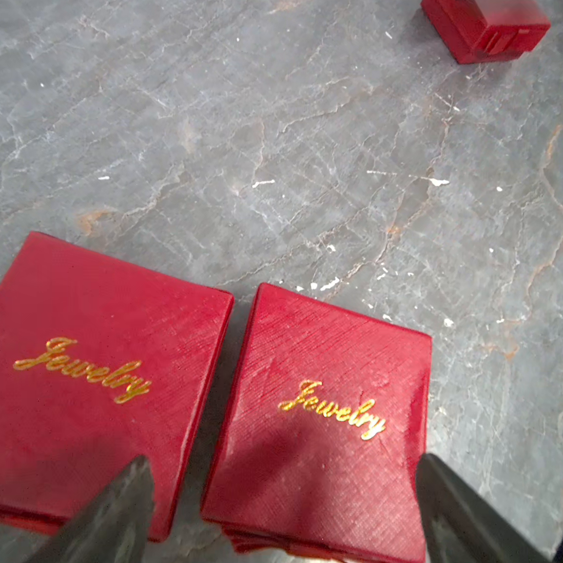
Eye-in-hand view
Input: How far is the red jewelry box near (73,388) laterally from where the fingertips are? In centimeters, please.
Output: Around 7.3 cm to the left.
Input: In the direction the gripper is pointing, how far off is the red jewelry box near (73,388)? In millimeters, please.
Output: 24 mm more.
